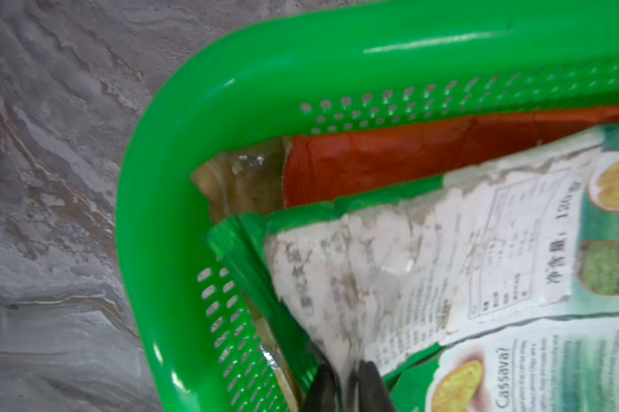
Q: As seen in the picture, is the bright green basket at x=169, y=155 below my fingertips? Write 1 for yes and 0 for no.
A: 0
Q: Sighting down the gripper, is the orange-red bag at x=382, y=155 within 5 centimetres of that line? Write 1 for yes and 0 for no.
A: 0
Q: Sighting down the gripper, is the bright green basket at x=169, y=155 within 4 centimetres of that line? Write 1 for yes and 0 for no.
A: 0
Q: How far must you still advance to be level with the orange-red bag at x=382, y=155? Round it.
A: 2 inches
